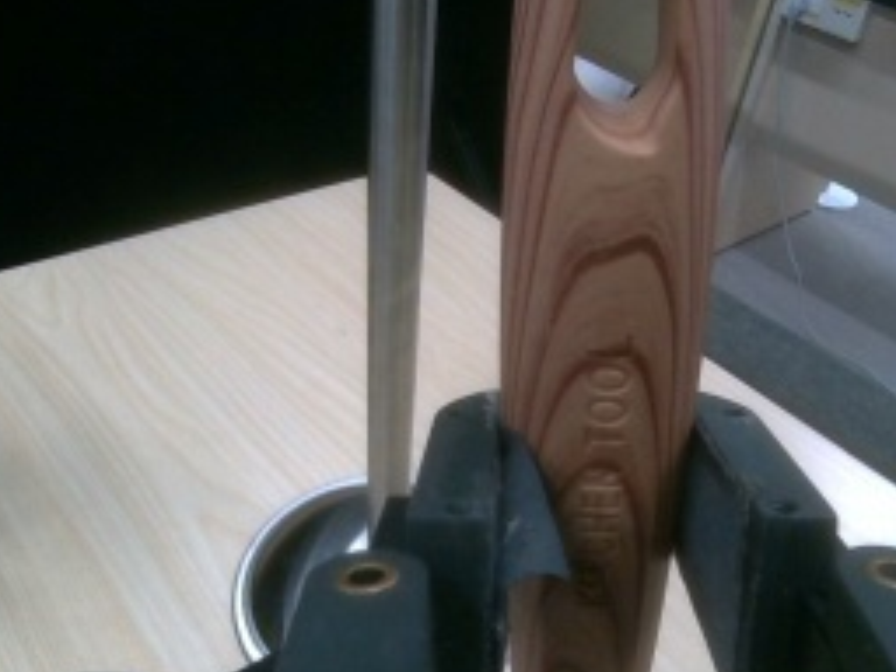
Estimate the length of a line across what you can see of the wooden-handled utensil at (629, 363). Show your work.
Physical size ~ 2.3 cm
Edges: (503, 360), (699, 365)
Size in the image = sqrt((699 - 503)**2 + (365 - 360)**2) = 196 px
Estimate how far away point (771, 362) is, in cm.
159.3
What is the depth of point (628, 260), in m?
0.085
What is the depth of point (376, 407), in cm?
31.4
